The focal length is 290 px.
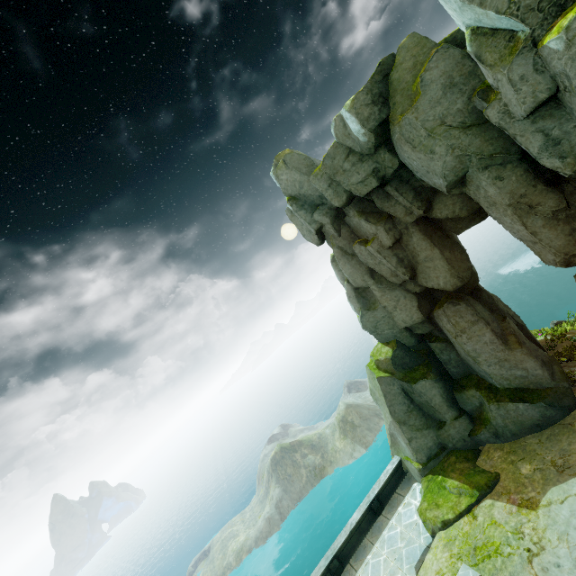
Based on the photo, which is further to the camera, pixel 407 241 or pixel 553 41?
pixel 407 241

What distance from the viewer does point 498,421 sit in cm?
1423

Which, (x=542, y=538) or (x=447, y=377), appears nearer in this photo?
(x=542, y=538)

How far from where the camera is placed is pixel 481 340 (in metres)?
14.7

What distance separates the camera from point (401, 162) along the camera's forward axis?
1159cm

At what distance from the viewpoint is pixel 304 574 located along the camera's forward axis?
37531 mm

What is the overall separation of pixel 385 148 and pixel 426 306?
9.19 m

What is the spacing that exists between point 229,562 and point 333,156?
5857 centimetres

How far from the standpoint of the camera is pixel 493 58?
6645 mm

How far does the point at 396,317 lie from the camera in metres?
17.1

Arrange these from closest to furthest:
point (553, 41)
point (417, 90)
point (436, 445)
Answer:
point (553, 41) < point (417, 90) < point (436, 445)

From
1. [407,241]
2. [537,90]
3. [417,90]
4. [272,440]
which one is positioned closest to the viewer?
[537,90]

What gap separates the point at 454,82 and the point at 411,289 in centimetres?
984

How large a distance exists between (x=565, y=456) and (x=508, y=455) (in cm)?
227

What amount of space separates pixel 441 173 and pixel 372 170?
3.65m

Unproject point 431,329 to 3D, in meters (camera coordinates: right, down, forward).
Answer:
(8.56, 2.50, 17.17)

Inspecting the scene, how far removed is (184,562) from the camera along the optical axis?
3054 inches

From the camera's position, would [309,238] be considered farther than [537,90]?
Yes

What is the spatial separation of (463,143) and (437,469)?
1595 cm

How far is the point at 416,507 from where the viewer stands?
15.5m

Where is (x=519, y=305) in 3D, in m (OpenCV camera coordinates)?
(53.21, 4.03, 66.12)

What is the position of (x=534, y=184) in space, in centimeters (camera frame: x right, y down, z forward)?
(720, -304, 843)

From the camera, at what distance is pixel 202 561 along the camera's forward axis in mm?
51750
